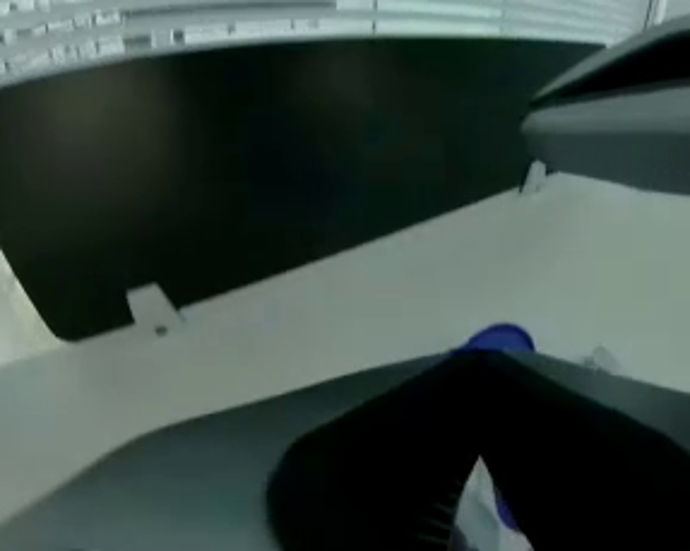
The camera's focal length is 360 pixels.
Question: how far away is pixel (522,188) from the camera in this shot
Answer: That's 0.505 m.

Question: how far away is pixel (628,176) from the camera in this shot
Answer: That's 0.084 m.

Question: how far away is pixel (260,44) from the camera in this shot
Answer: That's 0.258 m.

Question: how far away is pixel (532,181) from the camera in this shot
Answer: That's 0.497 m.

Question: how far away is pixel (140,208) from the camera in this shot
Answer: That's 0.306 m.

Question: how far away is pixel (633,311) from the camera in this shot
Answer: That's 0.327 m.

